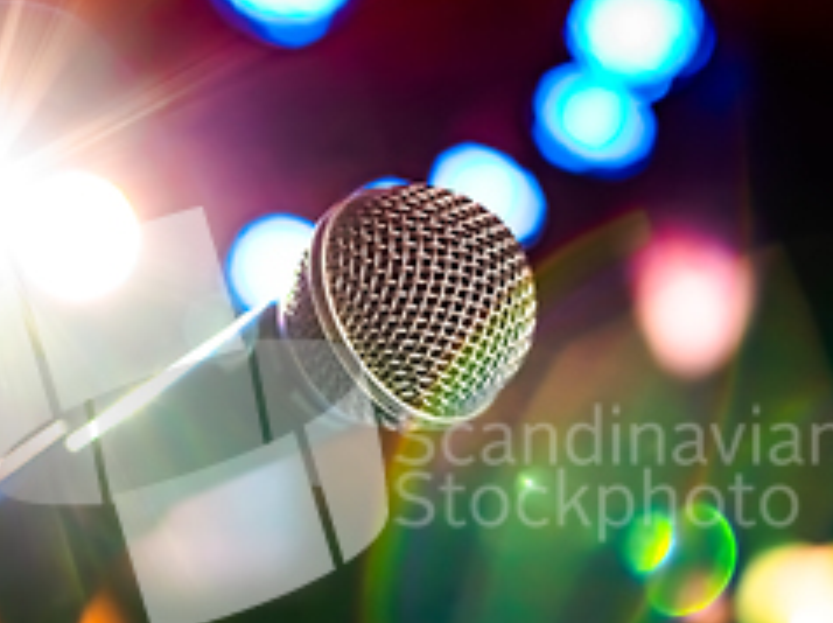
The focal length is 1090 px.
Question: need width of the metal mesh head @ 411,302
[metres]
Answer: 0.051 metres

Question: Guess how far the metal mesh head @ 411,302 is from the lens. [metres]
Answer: 0.231 metres

